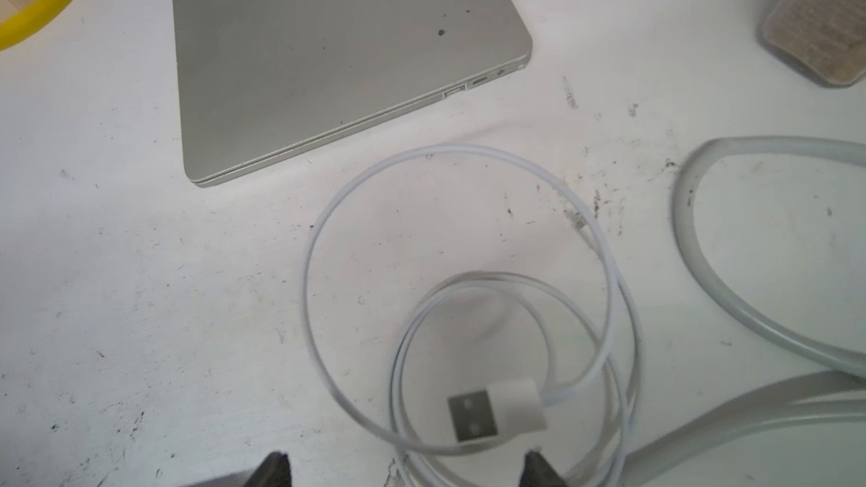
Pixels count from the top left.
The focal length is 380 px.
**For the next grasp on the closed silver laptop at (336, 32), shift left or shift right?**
The answer is left.

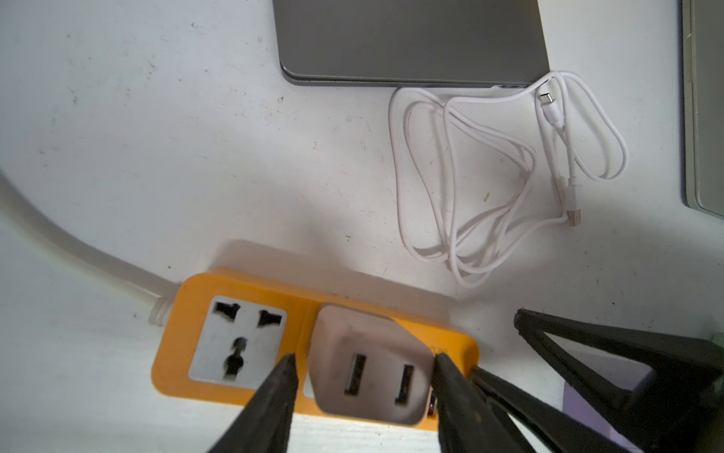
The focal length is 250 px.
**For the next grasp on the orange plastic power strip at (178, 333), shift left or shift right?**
The answer is left.

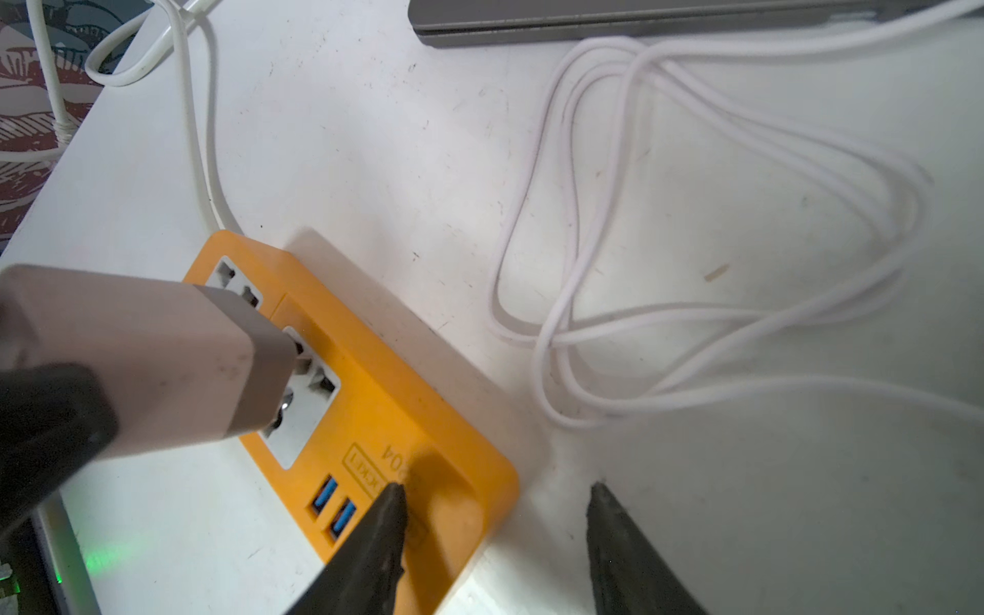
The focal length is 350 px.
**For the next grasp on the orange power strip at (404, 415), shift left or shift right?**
The answer is left.

